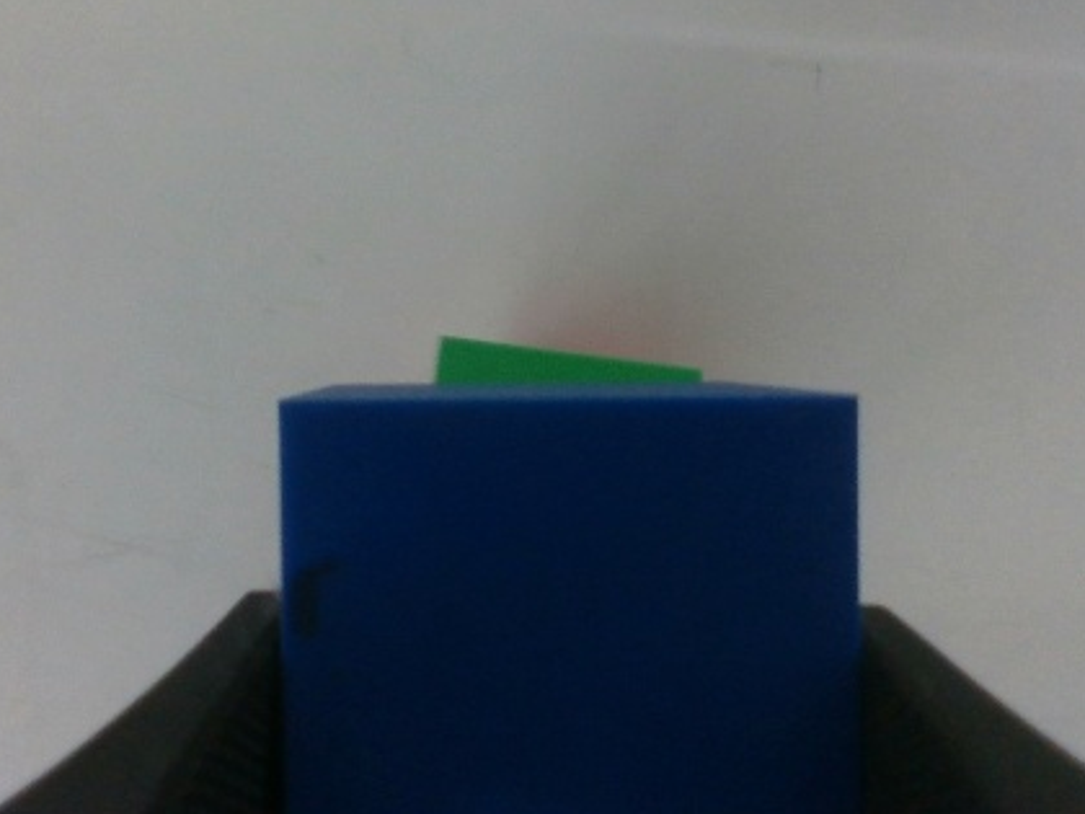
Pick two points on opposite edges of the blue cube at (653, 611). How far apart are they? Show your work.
True size ≈ 5.1 cm
Edge pixels: (285, 611), (858, 611)
Size in the image = 858 - 285 = 573 px
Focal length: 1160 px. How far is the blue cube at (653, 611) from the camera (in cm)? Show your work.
Distance from the camera = focal length * true size / size in the image = 1160 * 5.1 / 573 = 10.3 cm
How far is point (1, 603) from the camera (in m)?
0.307
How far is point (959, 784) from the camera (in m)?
0.085
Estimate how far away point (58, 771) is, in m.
0.084
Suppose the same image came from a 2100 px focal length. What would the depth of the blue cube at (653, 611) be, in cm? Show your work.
Distance from the camera = focal length * true size / size in the image = 2100 * 5.1 / 573 = 18.7 cm
